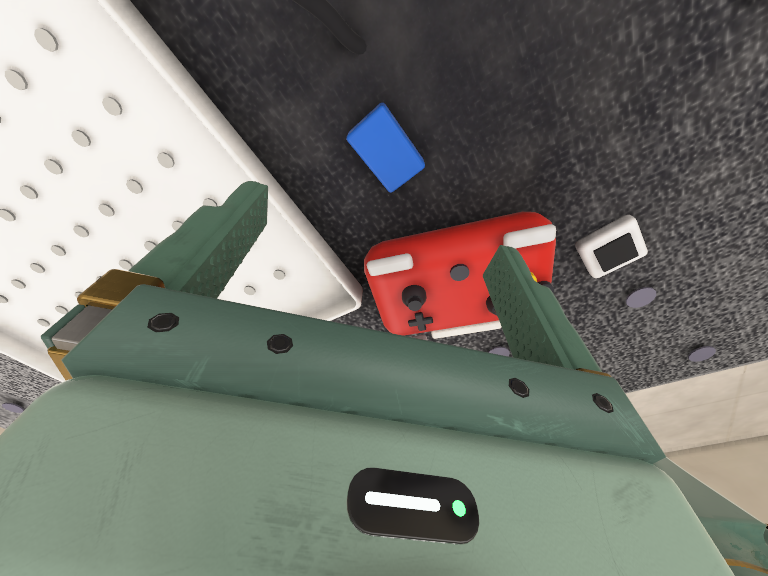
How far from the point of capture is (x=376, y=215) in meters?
0.283

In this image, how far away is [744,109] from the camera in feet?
0.739

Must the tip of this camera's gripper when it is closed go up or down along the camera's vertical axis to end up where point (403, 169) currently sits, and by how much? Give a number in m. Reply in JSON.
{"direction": "up", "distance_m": 0.066}

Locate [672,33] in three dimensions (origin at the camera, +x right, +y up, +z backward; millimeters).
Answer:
(185, 163, -199)

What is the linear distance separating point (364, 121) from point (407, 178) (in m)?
0.052

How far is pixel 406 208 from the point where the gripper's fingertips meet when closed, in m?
0.137

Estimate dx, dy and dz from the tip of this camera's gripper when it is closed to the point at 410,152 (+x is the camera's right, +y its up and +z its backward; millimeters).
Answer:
(19, 76, -84)

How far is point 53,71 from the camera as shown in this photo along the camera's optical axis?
21.5 cm

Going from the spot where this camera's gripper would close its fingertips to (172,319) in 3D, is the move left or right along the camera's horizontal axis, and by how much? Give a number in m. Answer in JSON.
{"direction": "left", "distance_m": 0.039}

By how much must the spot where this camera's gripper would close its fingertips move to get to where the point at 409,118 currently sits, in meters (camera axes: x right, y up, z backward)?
(0.019, 0.101, -0.082)

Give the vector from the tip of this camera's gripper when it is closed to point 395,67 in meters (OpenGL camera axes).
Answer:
(0.007, 0.125, -0.063)

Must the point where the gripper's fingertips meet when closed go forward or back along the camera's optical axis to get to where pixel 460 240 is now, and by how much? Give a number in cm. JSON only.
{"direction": "forward", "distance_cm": 10.6}

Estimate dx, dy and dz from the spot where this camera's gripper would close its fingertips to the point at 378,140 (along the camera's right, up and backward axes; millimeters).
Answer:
(-5, 83, -78)

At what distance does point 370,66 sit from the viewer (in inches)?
8.39

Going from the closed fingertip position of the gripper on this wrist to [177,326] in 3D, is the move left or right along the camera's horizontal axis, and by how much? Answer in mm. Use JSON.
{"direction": "left", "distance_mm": 38}

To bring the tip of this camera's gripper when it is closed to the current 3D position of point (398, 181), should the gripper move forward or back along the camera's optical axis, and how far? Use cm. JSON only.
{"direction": "forward", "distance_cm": 9.8}

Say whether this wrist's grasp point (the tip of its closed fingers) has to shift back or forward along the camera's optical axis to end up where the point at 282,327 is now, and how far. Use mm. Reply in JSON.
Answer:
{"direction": "back", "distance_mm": 88}

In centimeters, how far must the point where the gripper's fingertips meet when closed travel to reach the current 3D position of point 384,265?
10.2

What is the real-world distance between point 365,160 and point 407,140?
3.5 centimetres

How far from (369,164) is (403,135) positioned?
33mm
